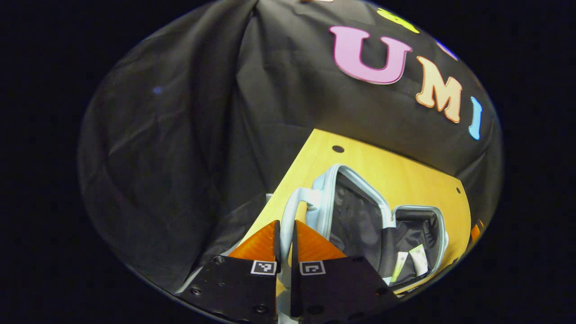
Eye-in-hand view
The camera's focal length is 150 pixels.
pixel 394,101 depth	0.441 m
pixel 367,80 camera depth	0.427 m
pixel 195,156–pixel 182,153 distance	0.062 m
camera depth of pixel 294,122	0.726 m
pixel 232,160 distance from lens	0.716 m
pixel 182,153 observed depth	0.413 m
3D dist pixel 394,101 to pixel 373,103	0.107 m
